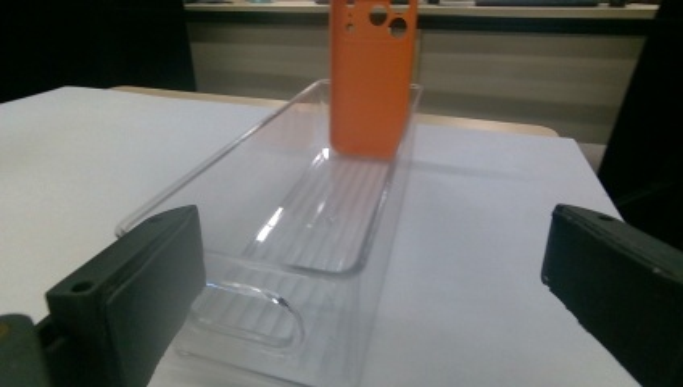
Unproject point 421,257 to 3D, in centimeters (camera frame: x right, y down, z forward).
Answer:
(5.3, 4.2, 23.0)

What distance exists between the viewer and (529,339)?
0.177m

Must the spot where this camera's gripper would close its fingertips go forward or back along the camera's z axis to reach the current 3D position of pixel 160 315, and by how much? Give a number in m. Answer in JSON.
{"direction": "back", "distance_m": 0.042}

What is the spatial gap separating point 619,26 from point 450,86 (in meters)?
0.619

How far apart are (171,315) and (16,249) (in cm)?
25.1

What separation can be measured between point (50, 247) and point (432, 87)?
1.478m

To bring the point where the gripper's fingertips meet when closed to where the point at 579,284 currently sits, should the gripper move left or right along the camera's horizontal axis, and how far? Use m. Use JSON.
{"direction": "right", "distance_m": 0.045}

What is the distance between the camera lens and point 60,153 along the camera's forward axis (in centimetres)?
37.5

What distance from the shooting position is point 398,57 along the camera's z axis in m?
0.311

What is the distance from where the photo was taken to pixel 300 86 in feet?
5.383

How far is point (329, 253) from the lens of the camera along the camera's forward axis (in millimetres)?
234

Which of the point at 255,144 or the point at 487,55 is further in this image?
the point at 487,55

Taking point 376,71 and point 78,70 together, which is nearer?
point 376,71

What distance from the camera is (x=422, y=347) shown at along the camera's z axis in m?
0.174

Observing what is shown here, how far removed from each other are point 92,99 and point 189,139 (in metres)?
0.284

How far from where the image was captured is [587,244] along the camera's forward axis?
76 millimetres

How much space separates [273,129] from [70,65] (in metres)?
1.352

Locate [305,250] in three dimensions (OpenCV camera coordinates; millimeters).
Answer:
(-24, 39, 236)

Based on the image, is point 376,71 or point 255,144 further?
point 376,71

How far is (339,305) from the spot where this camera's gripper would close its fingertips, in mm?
36

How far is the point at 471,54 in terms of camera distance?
4.588ft

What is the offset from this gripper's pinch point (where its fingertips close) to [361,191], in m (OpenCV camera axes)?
(0.009, -0.008, 0.188)

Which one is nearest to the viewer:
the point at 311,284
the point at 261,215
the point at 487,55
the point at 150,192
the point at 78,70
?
the point at 311,284

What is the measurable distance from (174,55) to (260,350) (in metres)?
1.458

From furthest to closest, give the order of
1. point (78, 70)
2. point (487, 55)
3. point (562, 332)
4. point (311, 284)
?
1. point (487, 55)
2. point (78, 70)
3. point (562, 332)
4. point (311, 284)

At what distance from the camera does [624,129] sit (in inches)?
42.71

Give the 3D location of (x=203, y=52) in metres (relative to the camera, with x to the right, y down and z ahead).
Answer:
(-0.660, -0.676, 1.678)
